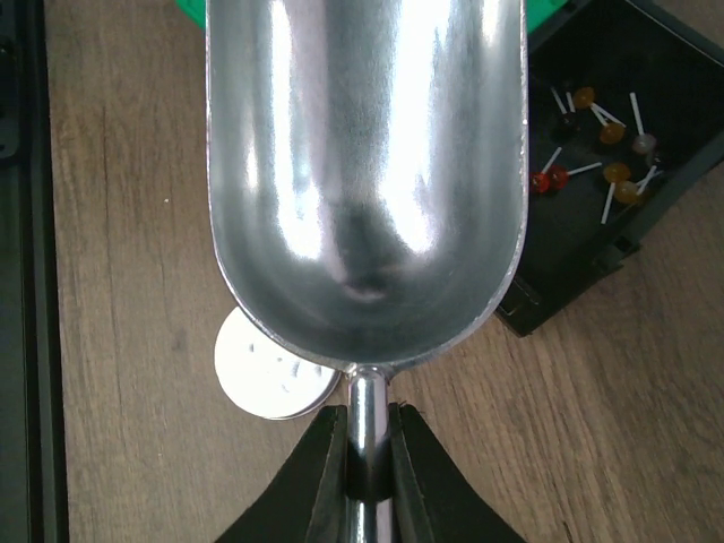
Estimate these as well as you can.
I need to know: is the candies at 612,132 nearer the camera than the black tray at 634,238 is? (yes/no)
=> no
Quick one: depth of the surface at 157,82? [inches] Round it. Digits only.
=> 14
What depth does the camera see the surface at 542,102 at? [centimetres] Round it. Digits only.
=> 32
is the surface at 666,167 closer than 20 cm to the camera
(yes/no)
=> no
